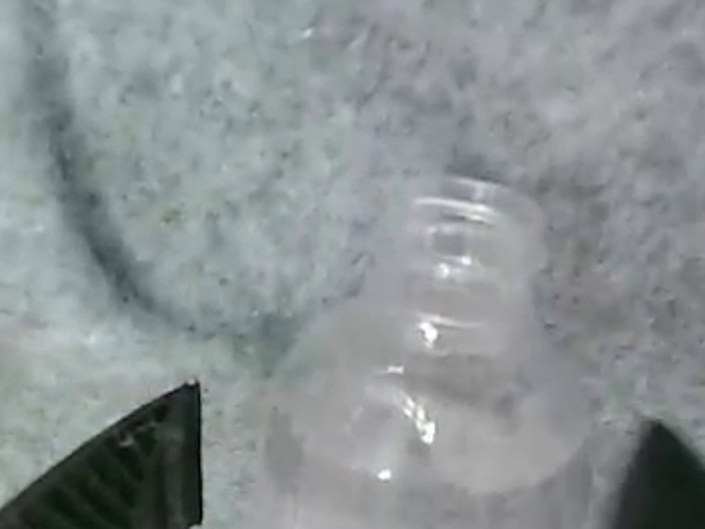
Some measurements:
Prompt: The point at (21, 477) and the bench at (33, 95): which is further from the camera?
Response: point at (21, 477)

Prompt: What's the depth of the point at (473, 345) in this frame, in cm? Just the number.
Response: 13.7

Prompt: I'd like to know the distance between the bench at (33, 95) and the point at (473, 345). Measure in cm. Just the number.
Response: 7.3

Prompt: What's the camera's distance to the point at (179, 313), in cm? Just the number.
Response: 13.3

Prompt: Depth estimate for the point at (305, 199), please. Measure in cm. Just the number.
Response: 12.7

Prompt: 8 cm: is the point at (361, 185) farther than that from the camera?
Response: yep

